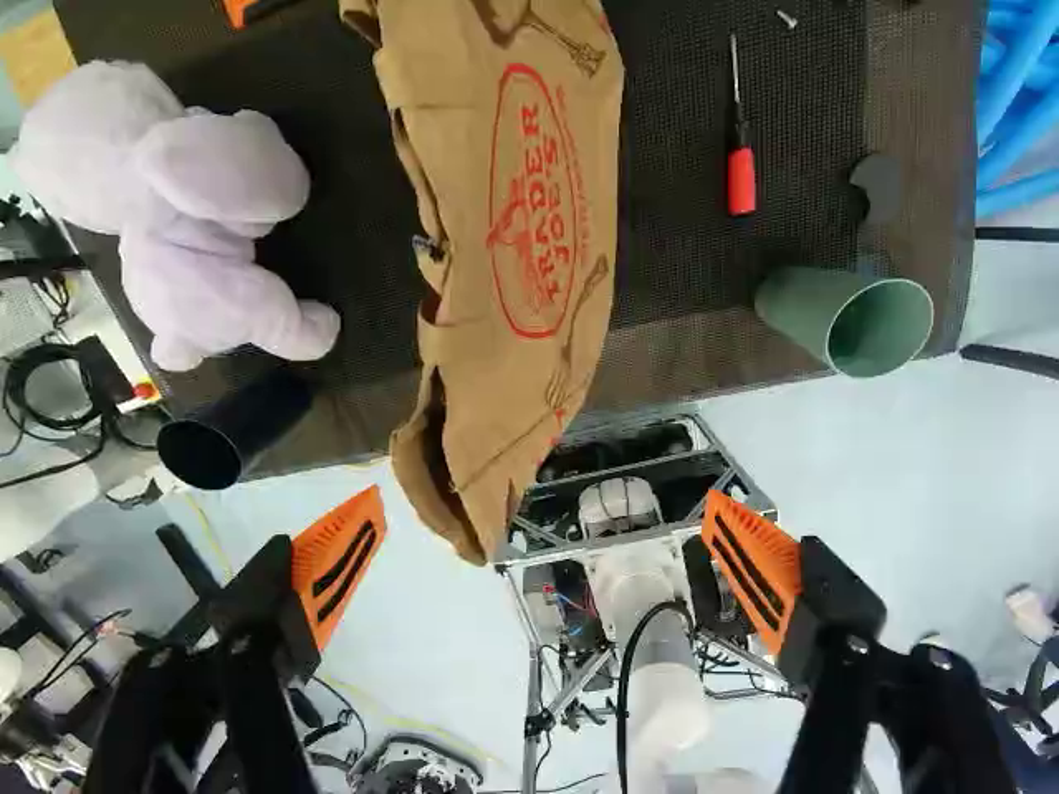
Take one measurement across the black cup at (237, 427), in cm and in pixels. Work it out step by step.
Actual span ≈ 8.0 cm
Edges: (224, 399), (255, 462)
Apparent span = √((255 - 224)² + (462 - 399)²) = 70 px
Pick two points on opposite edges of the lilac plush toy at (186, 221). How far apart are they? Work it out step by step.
Actual span ≈ 18.9 cm
Edges: (123, 268), (288, 146)
Apparent span = √((288 - 123)² + (268 - 146)²) = 205 px
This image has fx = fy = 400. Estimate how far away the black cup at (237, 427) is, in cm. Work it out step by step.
Depth = focal length × actual span / apparent span = 400 × 8.0 / 70 = 45.7 cm
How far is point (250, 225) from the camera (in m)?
0.406
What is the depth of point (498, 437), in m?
0.270
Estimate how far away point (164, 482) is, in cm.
79.2
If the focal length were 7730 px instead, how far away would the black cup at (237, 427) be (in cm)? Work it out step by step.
Depth = focal length × actual span / apparent span = 7730 × 8.0 / 70 = 883.4 cm
